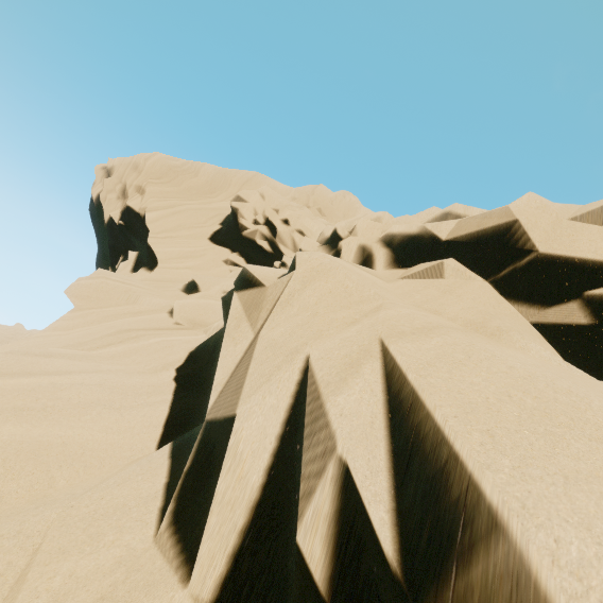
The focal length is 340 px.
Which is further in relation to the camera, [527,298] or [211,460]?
[527,298]

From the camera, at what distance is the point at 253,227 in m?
13.8

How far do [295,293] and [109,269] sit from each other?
19.7 metres

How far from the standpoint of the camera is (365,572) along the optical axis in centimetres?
96

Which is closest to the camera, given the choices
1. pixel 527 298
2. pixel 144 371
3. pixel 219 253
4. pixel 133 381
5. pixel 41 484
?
pixel 41 484

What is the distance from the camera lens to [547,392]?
1249 millimetres

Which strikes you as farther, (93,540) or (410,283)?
(410,283)

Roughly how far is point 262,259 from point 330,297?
1053 cm

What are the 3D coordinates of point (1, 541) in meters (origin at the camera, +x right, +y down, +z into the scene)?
(-1.69, 1.36, 1.93)

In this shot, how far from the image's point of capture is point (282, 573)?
132cm

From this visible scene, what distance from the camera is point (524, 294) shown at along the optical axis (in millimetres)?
3369

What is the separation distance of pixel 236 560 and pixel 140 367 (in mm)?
3923

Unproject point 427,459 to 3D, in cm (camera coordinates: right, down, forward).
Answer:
(38, 47, 99)

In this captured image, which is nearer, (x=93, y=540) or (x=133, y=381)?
(x=93, y=540)

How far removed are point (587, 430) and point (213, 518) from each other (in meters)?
1.50

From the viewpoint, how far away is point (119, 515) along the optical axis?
210 cm

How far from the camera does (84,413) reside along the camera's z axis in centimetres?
350

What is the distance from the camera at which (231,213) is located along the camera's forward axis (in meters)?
14.9

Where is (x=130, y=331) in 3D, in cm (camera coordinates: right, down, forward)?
(-296, 53, 598)

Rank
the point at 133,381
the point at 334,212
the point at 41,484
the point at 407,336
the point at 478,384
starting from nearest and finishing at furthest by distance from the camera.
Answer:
the point at 478,384, the point at 407,336, the point at 41,484, the point at 133,381, the point at 334,212

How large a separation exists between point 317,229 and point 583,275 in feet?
33.5

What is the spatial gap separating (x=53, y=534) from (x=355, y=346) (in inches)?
81.7

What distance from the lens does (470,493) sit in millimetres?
782
